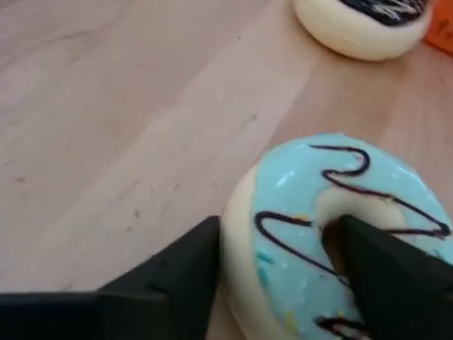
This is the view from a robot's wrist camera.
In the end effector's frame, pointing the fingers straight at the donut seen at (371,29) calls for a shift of 5.4 cm right and 7.2 cm up.
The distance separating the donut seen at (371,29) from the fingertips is 12.2 cm.
